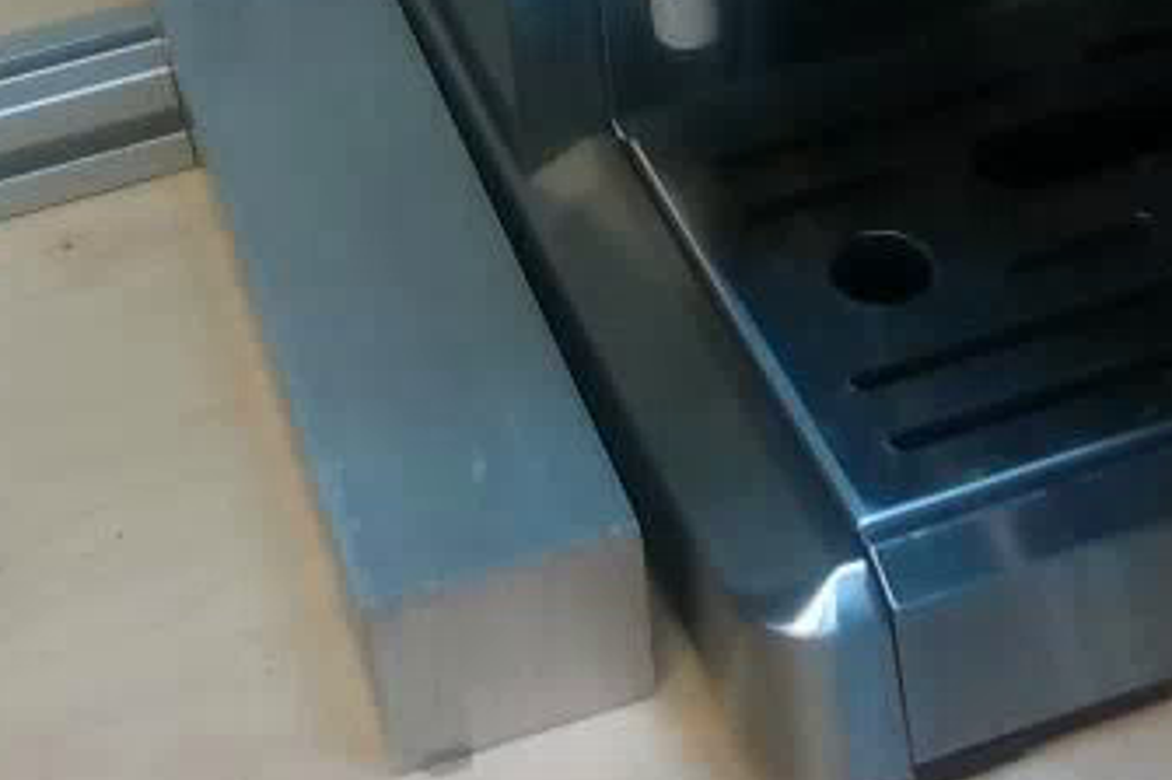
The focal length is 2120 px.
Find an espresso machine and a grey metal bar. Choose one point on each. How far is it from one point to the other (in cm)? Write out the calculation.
Espresso machine: at (1023, 29), depth ~ 43.2 cm
Grey metal bar: at (470, 501), depth ~ 37.0 cm
Difference across the image ~ 14.5 cm
Depth difference = 43.2 - 37.0 = 6.2 cm
Straight-line distance = sqrt(difference across the image**2 + depth difference**2) = sqrt(14.5**2 + 6.2**2) = 15.8 cm
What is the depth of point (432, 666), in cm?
37.3
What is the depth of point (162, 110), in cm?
50.5
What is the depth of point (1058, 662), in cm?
36.6
